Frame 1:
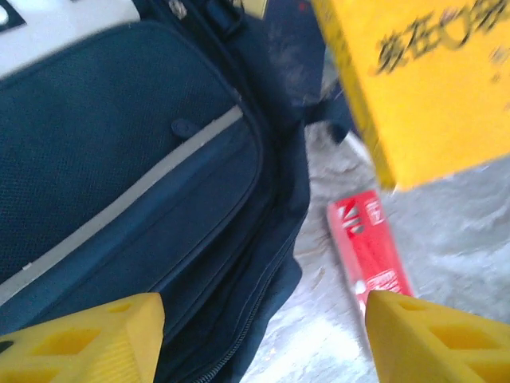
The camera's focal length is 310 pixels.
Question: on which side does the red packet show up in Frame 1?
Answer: right

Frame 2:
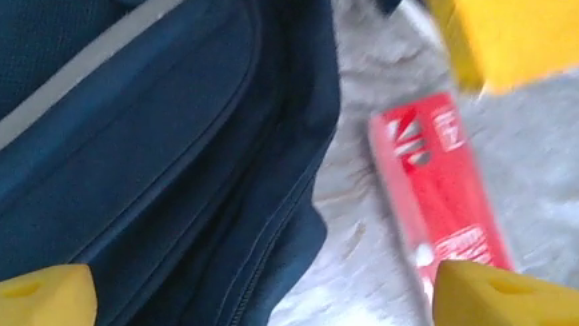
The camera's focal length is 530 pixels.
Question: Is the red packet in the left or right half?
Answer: right

